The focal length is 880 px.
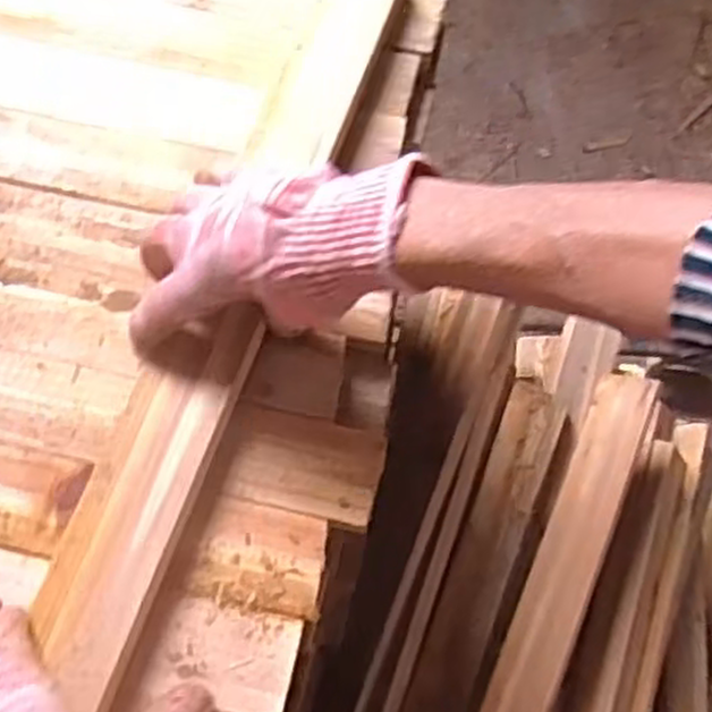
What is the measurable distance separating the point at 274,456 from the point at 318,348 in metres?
0.07

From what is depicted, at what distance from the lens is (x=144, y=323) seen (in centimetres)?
45.6

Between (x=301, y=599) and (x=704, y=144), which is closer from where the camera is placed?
(x=301, y=599)

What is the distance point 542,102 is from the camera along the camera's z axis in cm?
267.7

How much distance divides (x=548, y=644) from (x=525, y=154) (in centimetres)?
198.7

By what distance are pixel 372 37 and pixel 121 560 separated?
1.153 ft

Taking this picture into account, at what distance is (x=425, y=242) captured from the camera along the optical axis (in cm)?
37.2

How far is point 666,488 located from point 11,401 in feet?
2.10

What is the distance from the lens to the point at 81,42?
576 mm

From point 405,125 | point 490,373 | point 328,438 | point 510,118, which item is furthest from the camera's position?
point 510,118

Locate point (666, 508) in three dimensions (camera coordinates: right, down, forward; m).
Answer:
(0.302, 0.149, 0.874)

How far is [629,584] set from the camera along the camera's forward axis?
2.747 ft

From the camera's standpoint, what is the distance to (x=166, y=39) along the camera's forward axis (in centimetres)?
57.8

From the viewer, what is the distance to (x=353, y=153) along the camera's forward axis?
1.807 feet

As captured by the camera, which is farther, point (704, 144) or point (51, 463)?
point (704, 144)

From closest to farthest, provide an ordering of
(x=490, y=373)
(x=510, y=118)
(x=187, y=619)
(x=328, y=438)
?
(x=187, y=619), (x=328, y=438), (x=490, y=373), (x=510, y=118)

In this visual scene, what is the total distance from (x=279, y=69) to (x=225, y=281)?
193mm

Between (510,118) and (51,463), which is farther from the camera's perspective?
(510,118)

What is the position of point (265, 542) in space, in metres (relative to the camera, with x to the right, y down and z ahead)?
(-0.047, 0.098, 0.461)

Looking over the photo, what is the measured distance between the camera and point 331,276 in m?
0.40

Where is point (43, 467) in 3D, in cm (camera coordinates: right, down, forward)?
(-16.8, 6.0, 46.7)

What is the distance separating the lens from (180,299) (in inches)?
17.33

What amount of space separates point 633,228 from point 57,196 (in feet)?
1.16
